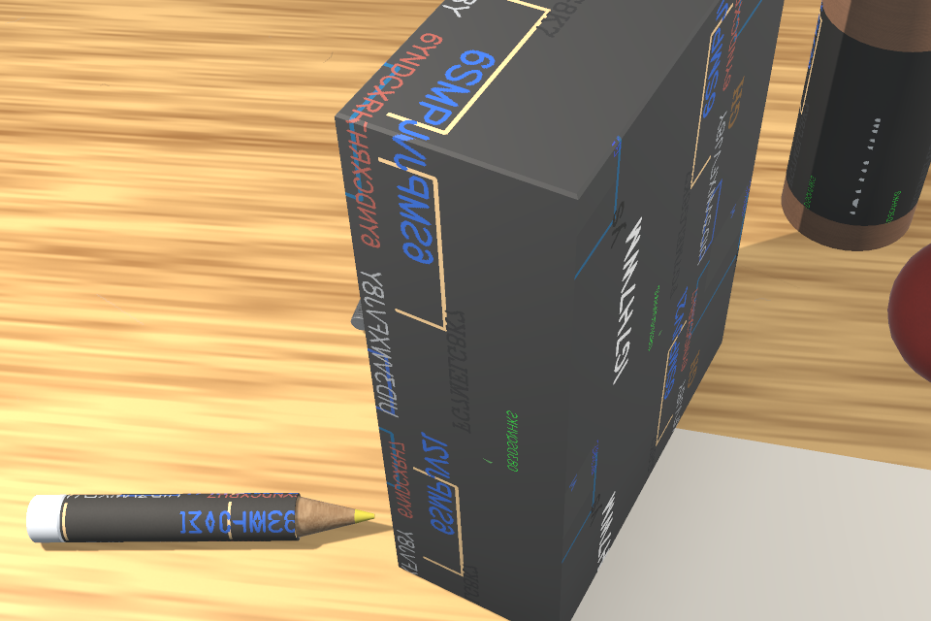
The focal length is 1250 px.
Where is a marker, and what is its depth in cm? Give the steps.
Location: (183, 517)
Edges: (26, 518), (373, 516)
Apparent size = sqrt((373 - 26)**2 + (518 - 516)**2) = 347 px
Real size ~ 12.0 cm
Distance = focal length * real size / apparent size = 1250 * 12.0 / 347 = 43.2 cm
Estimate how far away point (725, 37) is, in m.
0.329
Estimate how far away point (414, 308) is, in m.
0.322
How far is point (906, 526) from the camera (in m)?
0.438
